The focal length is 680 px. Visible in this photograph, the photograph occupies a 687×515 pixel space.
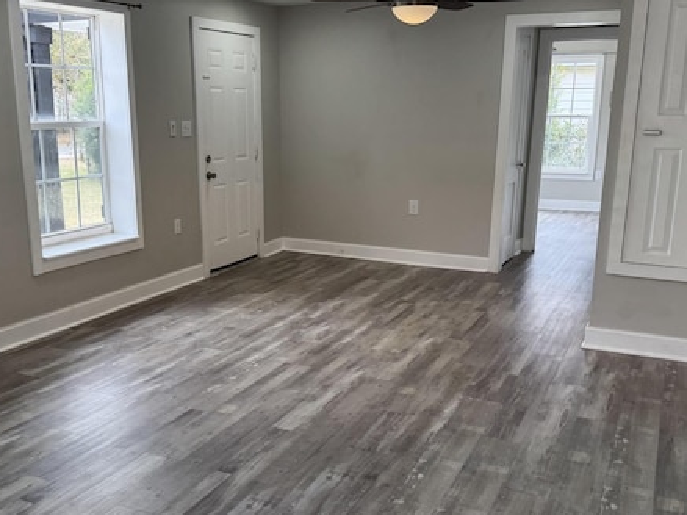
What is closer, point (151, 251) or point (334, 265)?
point (151, 251)

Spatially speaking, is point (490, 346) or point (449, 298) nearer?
point (490, 346)

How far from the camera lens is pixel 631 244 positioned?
3930mm

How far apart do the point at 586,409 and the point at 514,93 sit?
328cm

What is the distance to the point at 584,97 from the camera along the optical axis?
31.7 ft

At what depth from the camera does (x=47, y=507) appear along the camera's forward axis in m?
2.40

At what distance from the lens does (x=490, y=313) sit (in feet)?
16.0

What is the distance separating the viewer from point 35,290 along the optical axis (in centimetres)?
421

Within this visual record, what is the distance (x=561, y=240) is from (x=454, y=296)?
2770mm

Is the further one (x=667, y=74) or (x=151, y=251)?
(x=151, y=251)

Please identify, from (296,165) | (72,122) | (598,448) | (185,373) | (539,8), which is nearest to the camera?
(598,448)

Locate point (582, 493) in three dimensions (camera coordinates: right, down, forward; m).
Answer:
(0.91, 0.90, 2.56)

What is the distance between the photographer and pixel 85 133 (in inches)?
186

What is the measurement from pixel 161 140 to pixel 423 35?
8.04 ft

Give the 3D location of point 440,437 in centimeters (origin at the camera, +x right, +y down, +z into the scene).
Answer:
(43, 80, 300)

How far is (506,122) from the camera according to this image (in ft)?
19.0

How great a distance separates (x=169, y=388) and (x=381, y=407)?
3.60 ft

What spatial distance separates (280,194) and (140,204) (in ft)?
6.83

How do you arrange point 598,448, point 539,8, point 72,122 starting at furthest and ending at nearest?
point 539,8 → point 72,122 → point 598,448

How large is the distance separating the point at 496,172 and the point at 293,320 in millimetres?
2371

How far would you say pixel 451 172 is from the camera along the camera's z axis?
6.08 metres

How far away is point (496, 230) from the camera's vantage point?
6.00m

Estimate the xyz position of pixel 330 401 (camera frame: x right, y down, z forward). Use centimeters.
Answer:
(-6, 72, 335)
